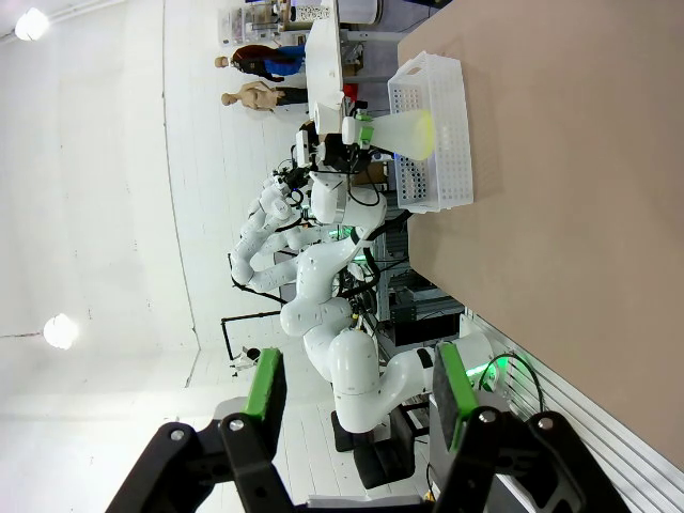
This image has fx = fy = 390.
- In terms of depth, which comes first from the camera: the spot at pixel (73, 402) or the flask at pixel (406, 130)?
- The flask at pixel (406, 130).
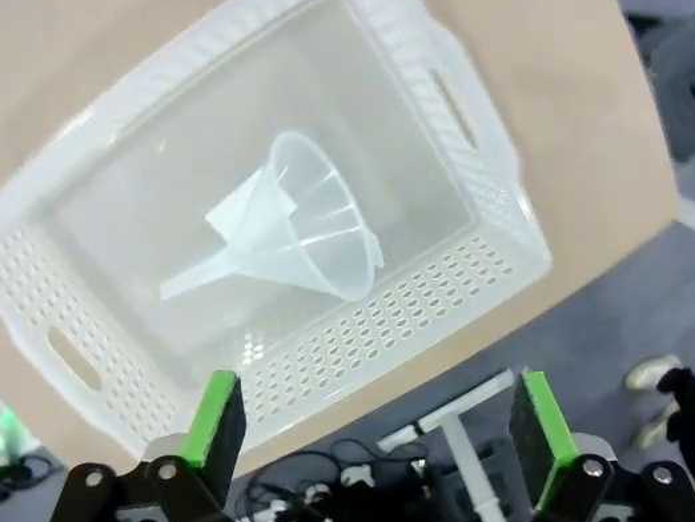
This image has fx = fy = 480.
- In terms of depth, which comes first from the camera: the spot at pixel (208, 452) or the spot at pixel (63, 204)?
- The spot at pixel (208, 452).
